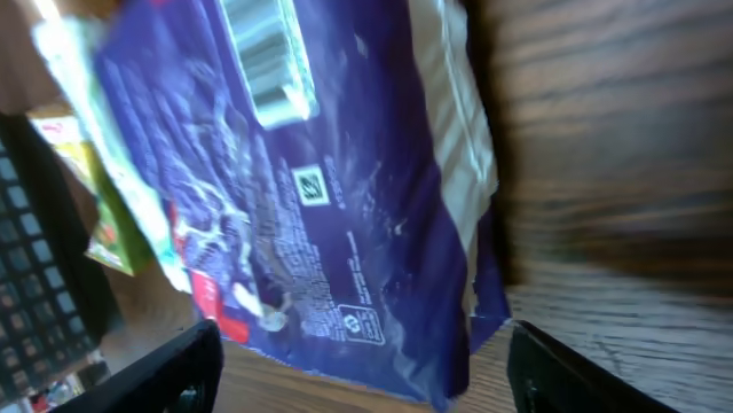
Camera-wise, the point at column 149, row 100 or the purple packet at column 332, row 196, which is closer?
the purple packet at column 332, row 196

Compute the norm of the vector from the purple packet at column 332, row 196 to the point at column 138, row 381. In metres, please.
0.048 meters

How far from the camera would you say the point at column 434, row 51 is in metres?
0.081 meters

am i right that the point at column 324, row 319 is further from camera than the point at column 324, row 107
(yes/no)
yes

Is it the case that the point at column 138, row 381 is closer to the camera than the point at column 502, row 123? (yes/no)
yes

